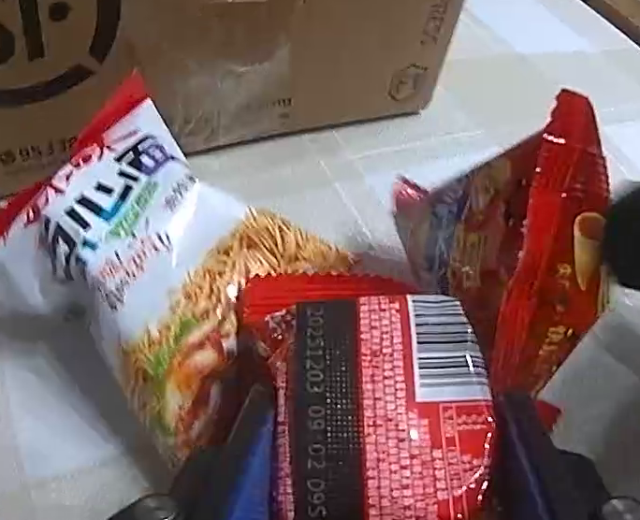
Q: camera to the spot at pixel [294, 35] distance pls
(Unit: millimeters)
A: I'd say 213 millimeters.
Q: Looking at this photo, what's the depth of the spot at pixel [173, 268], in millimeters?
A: The depth is 150 millimeters.
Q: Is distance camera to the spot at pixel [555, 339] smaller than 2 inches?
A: No.
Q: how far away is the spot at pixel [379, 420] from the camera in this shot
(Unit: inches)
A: It's roughly 4.4 inches from the lens.
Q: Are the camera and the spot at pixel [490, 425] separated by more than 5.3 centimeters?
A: Yes.
